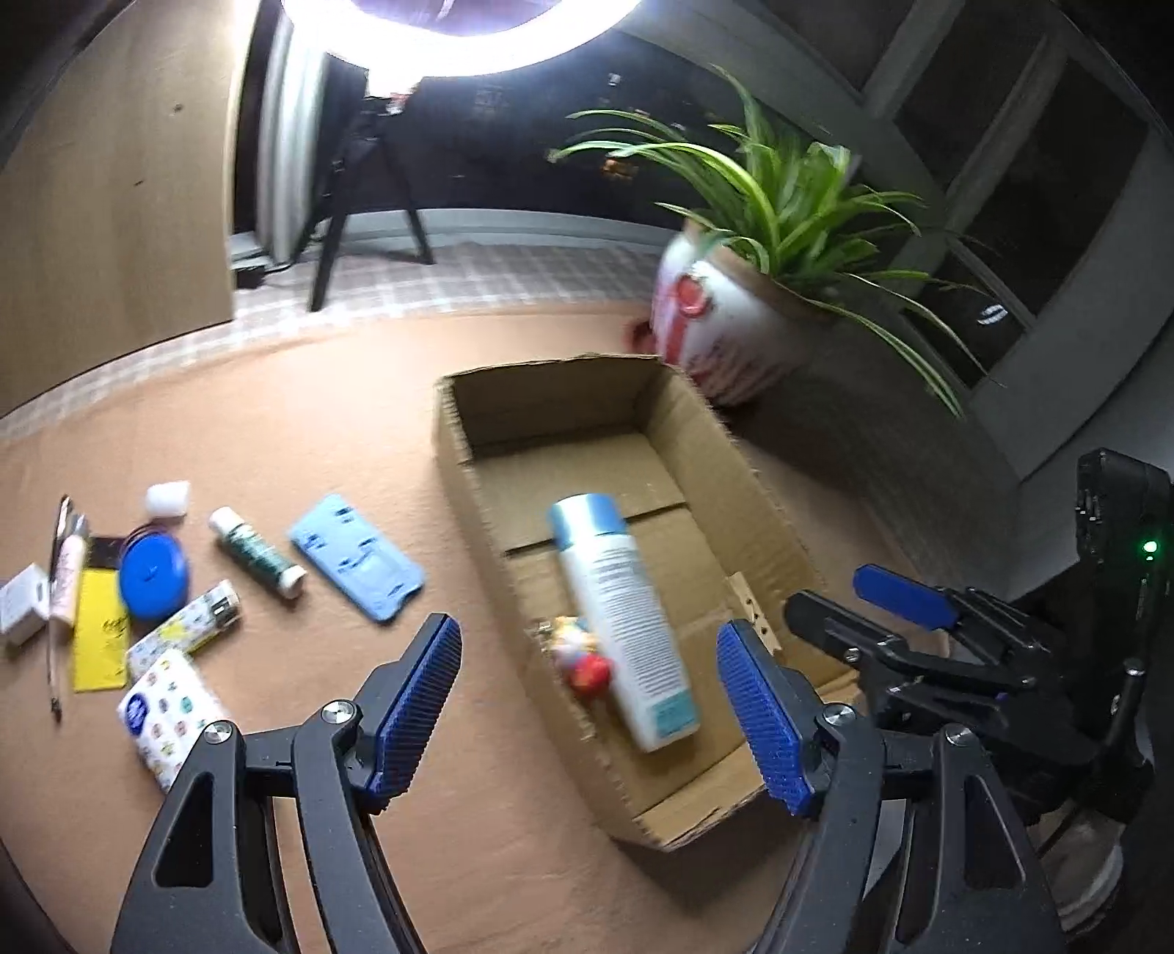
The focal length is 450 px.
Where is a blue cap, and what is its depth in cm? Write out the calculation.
Position in the image: (588, 517)
Edges: (552, 527), (617, 510)
Size in pixels = sqrt((617 - 552)^2 + (527 - 510)^2) = 67 px
True size ≈ 3.9 cm
Distance from the camera = focal length * true size / size in pixels = 450 * 3.9 / 67 = 26.2 cm
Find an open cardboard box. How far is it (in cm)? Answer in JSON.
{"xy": [718, 480], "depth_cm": 29.6}
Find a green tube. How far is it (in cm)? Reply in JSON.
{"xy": [257, 555], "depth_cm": 18.8}
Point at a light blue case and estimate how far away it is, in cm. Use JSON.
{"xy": [356, 558], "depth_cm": 21.8}
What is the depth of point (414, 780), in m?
0.171
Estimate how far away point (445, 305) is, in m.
0.376
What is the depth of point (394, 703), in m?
0.076
